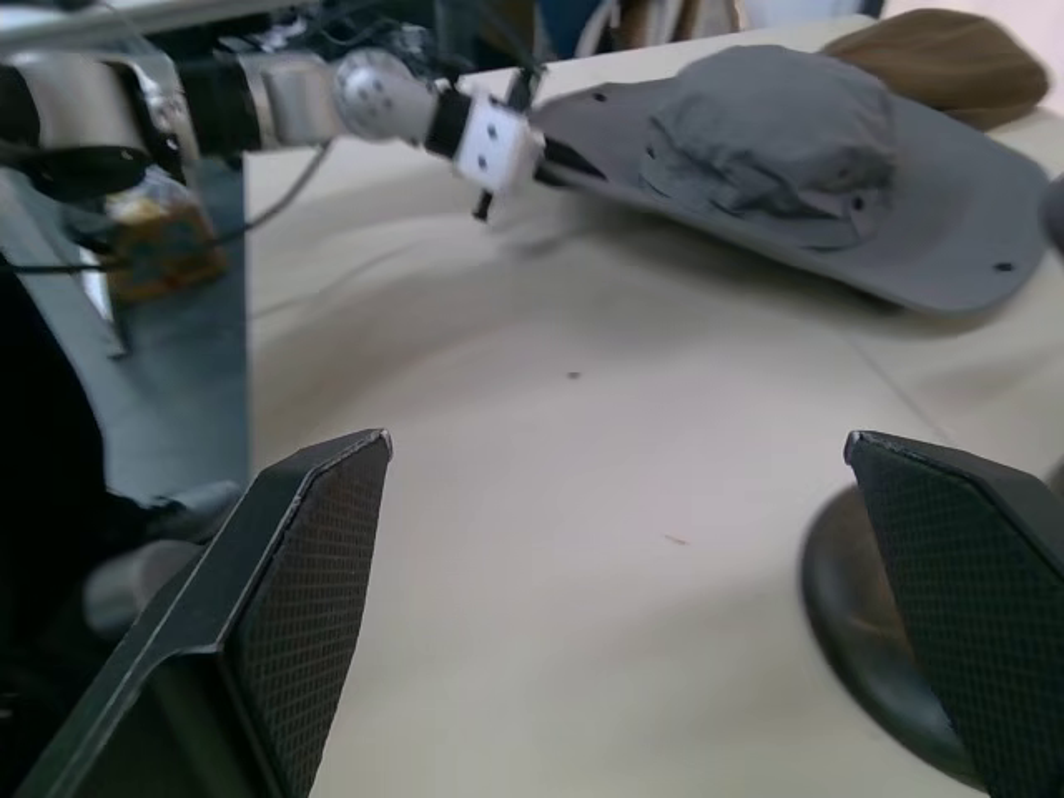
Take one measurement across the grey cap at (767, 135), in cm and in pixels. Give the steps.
Real span ≈ 17.1 cm
Endpoints: (664, 102), (893, 176)
Apparent span = √((893 - 664)² + (176 - 102)²) = 241 px
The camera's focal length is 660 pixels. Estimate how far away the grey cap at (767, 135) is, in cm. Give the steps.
Distance from the camera = focal length · real span / apparent span = 660 · 17.1 / 241 = 46.8 cm
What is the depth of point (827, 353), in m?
0.417
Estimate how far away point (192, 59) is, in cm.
37.7
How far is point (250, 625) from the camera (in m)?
0.059
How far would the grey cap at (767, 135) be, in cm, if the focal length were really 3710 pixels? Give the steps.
Distance from the camera = focal length · real span / apparent span = 3710 · 17.1 / 241 = 263.2 cm
